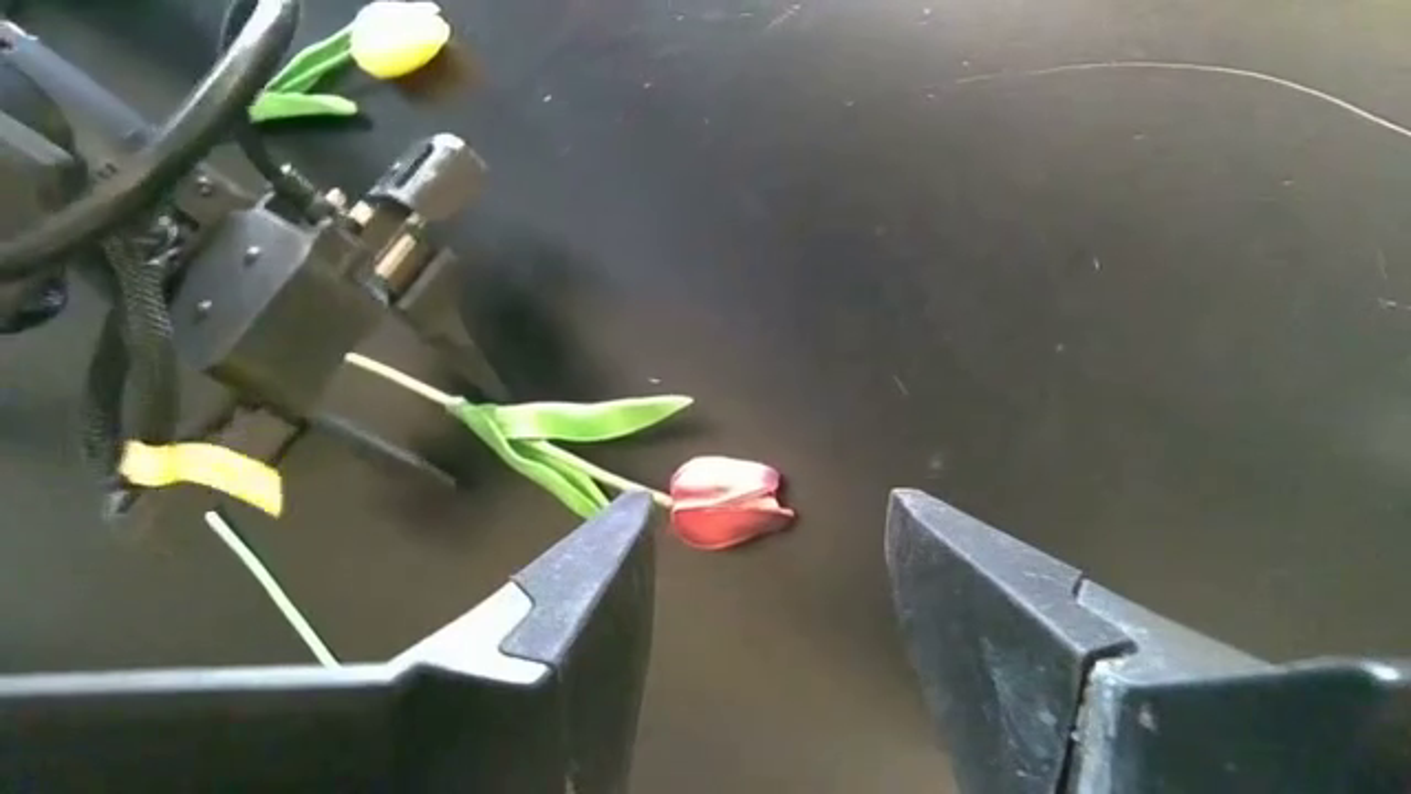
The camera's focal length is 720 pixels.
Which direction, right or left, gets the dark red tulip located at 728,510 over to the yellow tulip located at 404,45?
Left

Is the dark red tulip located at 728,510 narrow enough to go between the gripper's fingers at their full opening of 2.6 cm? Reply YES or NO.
NO

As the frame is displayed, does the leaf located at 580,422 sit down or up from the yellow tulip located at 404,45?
Down

